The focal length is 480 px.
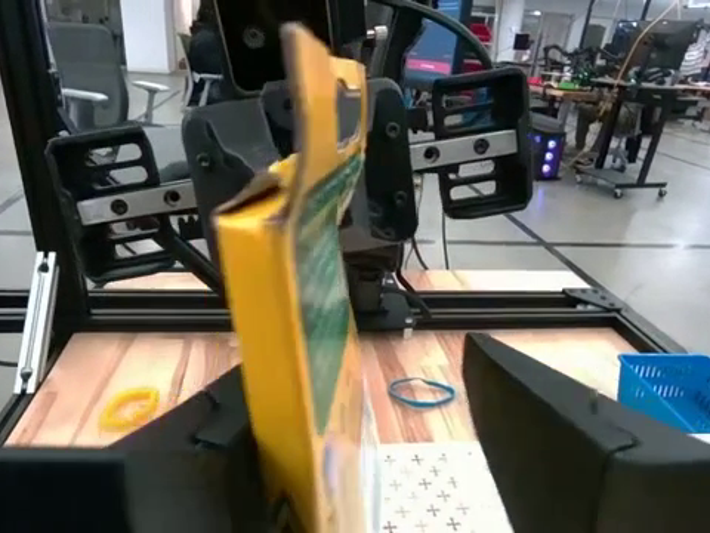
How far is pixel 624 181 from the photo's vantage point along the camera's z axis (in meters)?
4.84

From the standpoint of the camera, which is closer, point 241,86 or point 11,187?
point 241,86

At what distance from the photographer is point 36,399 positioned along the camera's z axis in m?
0.47

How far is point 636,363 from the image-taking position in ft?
1.77

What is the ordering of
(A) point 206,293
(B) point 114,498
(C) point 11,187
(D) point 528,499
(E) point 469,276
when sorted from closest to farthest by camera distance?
(B) point 114,498 < (D) point 528,499 < (A) point 206,293 < (E) point 469,276 < (C) point 11,187

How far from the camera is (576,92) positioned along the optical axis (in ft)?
16.38

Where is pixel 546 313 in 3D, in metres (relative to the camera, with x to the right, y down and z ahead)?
(0.274, 0.067, 0.699)

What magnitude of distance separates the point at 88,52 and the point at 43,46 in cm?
324.6

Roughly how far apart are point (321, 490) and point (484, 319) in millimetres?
630

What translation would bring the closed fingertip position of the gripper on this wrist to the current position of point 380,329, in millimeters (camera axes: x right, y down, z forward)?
(27, 63, 521)

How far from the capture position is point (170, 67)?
4884mm

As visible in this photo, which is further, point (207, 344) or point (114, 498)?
point (207, 344)

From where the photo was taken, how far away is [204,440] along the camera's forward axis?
0.198 feet

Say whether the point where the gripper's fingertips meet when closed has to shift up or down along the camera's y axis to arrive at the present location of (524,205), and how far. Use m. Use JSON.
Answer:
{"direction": "up", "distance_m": 0.045}

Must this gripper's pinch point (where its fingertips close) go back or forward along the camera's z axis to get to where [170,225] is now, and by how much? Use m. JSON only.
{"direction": "forward", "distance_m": 0.084}

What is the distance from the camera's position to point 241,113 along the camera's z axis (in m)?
0.16

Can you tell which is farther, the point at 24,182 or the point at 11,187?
the point at 11,187

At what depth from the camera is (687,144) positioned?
606.2 cm

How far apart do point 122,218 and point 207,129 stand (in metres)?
0.05

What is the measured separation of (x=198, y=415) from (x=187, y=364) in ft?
1.67

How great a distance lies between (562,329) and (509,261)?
2.57m

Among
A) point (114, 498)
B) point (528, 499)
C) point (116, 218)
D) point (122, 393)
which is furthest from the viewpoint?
point (122, 393)

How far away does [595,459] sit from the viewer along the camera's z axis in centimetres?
6.1

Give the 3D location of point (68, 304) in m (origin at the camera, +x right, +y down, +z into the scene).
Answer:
(-0.336, 0.044, 0.550)

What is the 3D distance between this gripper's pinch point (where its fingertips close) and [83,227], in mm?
136

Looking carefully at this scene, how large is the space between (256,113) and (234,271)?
0.12 meters

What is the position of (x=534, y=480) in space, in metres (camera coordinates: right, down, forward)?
(0.028, 0.034, 0.076)
